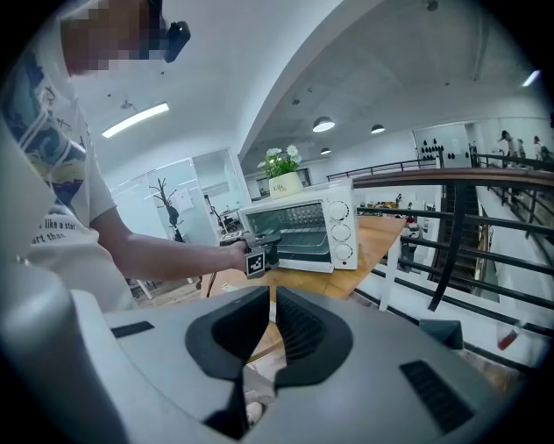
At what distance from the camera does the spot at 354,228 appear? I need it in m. 0.33 metres
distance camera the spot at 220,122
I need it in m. 2.63 metres
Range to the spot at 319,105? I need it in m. 2.76 metres
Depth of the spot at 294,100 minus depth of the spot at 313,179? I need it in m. -3.23 metres
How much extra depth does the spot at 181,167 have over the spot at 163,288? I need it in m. 0.52 metres
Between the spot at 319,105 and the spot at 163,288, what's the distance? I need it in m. 5.75 metres
